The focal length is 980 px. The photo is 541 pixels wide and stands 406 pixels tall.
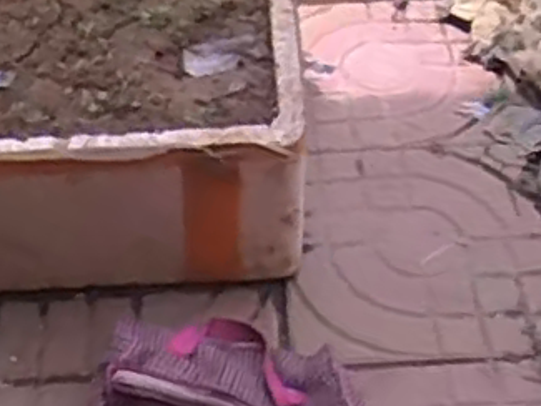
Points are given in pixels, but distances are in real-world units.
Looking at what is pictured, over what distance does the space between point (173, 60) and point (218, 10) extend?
8.8cm

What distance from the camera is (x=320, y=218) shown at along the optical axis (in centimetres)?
109.5

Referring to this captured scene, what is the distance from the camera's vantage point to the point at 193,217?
0.984 meters

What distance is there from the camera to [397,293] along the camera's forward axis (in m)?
1.037

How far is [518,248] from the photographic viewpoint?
1072 mm

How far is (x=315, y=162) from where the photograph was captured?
1154mm

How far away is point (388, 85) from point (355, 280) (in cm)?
30.7

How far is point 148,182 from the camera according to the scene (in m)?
0.934

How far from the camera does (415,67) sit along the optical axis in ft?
4.162

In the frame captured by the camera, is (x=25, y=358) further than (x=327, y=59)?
No

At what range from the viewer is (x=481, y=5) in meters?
1.299

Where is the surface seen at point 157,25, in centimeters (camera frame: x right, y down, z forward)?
(-12.3, -19.2, 105.5)

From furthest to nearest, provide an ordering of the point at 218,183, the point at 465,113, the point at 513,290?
1. the point at 465,113
2. the point at 513,290
3. the point at 218,183

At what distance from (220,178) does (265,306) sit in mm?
171

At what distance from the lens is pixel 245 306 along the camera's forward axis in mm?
1045

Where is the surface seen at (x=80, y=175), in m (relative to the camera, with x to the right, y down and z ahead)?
(-0.178, -0.026, 0.918)

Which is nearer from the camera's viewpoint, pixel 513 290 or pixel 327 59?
pixel 513 290

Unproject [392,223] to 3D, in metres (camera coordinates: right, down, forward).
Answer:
(0.134, 0.023, 1.100)

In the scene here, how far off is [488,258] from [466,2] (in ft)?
1.349

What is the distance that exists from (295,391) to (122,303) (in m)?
0.249

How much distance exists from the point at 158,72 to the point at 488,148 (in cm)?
41.0

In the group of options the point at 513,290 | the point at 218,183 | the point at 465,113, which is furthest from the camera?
the point at 465,113

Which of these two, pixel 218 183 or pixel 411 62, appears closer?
pixel 218 183
